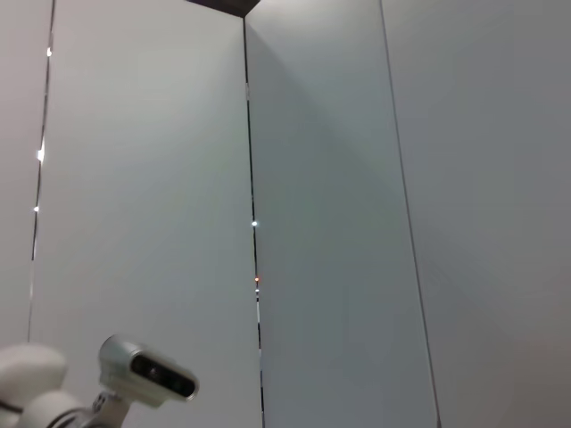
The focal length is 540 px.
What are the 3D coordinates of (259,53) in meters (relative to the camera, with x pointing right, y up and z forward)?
(-0.072, 0.363, 1.210)

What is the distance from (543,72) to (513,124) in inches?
2.64

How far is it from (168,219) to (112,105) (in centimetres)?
24.5

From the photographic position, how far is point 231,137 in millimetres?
1162

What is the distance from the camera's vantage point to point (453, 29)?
0.77m

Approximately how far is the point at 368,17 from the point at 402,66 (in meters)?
0.14

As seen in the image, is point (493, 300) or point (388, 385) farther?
point (388, 385)

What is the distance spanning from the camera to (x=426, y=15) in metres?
0.81

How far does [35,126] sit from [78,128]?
0.07 m

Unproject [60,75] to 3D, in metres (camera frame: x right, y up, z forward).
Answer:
(-0.426, 0.259, 1.006)

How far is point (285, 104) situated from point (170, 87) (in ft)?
0.79

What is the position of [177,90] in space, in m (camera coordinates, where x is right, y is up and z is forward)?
(-0.238, 0.260, 1.128)

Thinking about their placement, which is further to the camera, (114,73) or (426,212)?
(114,73)

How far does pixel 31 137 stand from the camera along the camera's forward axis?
0.94 meters

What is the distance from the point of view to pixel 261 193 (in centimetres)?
111.8

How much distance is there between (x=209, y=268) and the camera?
1039 mm

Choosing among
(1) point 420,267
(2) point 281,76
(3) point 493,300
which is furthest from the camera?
(2) point 281,76

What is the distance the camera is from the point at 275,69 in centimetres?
114.4

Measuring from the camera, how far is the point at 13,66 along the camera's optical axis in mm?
963

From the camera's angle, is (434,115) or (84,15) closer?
(434,115)

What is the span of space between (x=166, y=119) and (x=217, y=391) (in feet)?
1.77

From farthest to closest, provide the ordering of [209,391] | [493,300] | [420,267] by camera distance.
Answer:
[209,391], [420,267], [493,300]

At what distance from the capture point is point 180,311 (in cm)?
98.2
